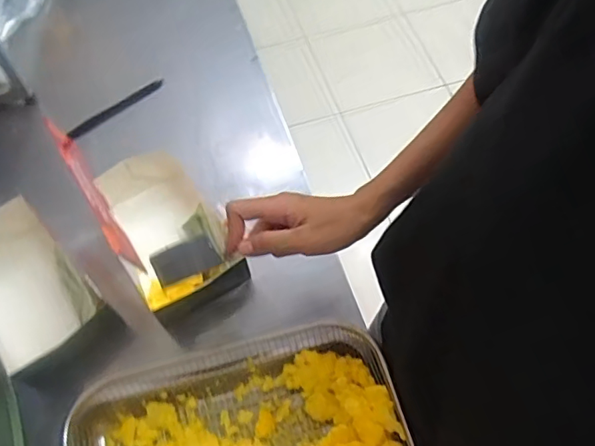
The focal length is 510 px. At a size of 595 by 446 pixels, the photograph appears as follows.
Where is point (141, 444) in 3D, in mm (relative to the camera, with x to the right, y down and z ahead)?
(-147, 211, 474)

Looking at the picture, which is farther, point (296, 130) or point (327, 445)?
point (296, 130)

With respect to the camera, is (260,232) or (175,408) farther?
(175,408)

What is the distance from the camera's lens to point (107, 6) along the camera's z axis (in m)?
0.907

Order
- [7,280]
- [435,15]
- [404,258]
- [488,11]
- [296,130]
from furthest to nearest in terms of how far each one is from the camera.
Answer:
[435,15] → [296,130] → [7,280] → [404,258] → [488,11]

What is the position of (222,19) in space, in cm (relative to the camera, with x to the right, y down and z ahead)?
(-10.6, -28.6, 77.5)

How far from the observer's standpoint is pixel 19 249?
60.3 cm

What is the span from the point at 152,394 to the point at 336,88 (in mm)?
1430

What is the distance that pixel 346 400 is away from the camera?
449 mm

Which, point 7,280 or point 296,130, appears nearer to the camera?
point 7,280

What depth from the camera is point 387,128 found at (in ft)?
5.678

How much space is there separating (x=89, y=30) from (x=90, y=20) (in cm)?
2.3

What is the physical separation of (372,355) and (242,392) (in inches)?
5.29

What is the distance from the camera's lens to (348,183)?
175.3cm

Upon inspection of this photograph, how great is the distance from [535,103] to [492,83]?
1.60 inches

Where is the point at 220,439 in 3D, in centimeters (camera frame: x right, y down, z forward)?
(-7.3, 20.8, 47.4)

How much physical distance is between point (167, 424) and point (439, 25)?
5.786 ft

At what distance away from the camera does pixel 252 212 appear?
441mm

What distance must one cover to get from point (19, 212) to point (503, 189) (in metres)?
0.517

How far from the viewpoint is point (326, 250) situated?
43.7 centimetres

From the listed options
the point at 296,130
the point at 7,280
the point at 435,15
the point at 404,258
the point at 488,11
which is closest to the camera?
the point at 488,11

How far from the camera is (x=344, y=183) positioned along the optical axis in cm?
174.5

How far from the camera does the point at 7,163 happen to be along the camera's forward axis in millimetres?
744
